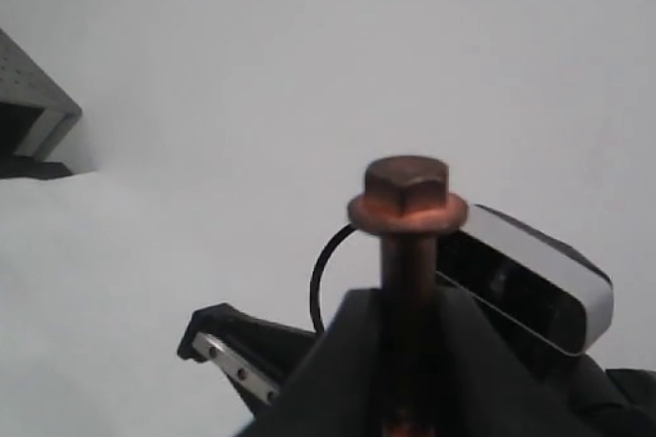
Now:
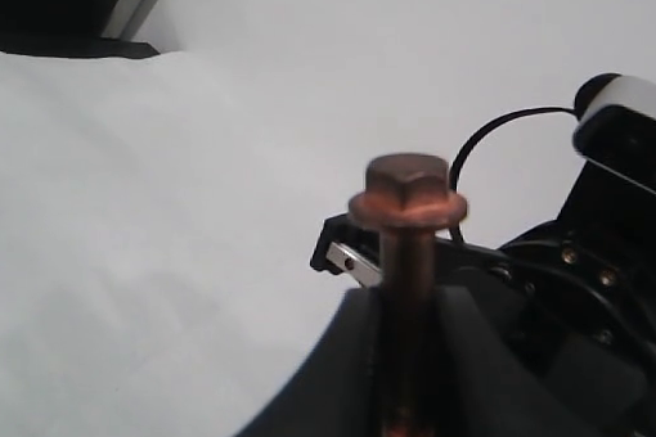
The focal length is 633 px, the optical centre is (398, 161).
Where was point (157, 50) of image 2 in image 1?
[70, 171]
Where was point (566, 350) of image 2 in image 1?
moved
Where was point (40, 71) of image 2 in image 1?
out of view
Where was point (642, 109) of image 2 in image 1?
moved
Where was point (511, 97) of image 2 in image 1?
hidden
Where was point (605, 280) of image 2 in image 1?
moved
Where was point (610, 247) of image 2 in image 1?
moved
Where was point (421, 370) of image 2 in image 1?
on the gripper
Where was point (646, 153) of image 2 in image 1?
moved
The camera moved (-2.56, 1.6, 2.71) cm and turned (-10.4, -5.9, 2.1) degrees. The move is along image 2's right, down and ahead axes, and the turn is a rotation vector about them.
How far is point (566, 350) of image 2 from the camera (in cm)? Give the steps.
Same point in image 1: it moved, so can't triangulate
Depth by eye ~ 15.9 cm
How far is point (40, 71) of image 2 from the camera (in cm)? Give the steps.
Same point in image 1: out of view, so can't triangulate
Depth by eye ~ 58.5 cm
